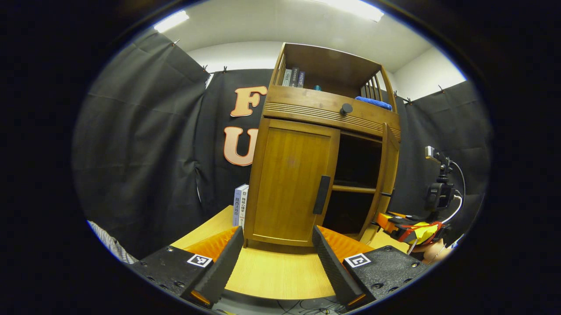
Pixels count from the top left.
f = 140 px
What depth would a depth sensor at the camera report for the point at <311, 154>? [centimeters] About 45.4 centimetres from the camera.
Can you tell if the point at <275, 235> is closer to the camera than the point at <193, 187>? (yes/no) Yes
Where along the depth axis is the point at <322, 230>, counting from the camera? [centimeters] It's 12.8 centimetres away.
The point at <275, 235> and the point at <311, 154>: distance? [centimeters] About 37.4 centimetres apart.
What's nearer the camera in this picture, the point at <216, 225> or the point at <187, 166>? Going with the point at <216, 225>.
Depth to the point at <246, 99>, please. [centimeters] I'd say 101.9 centimetres.
